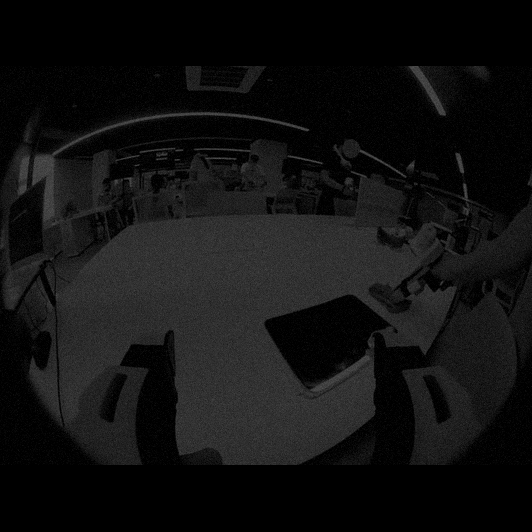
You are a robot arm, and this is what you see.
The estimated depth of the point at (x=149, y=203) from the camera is 1629 millimeters.
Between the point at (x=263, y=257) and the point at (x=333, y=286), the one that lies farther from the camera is the point at (x=263, y=257).
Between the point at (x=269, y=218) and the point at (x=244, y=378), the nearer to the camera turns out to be the point at (x=244, y=378).
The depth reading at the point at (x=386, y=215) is 1293 millimeters.
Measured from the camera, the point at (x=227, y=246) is 657 millimeters away.
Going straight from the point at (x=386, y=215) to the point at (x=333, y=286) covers 1286 millimeters.
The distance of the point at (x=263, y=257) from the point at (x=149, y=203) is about 1906 millimeters.
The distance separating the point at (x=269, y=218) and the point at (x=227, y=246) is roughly 628 millimeters.
